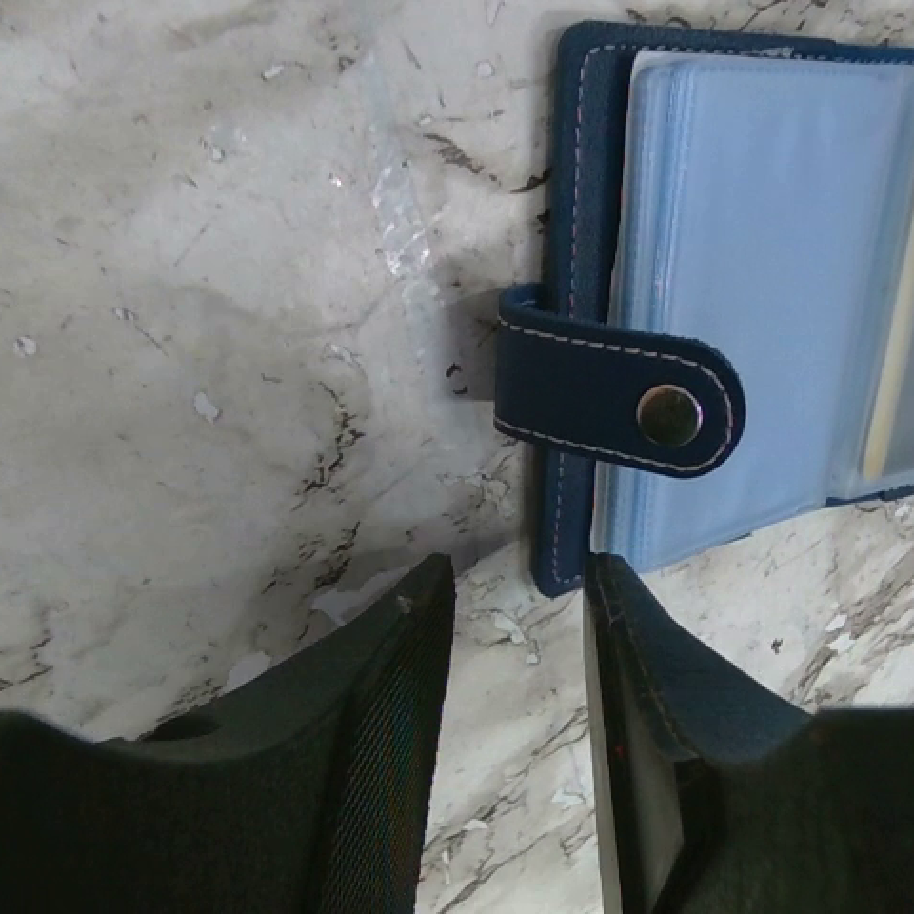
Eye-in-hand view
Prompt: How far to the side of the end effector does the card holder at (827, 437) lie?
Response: right 68 mm

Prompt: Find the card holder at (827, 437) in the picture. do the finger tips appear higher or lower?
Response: lower

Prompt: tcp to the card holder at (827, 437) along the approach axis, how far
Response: 41 mm

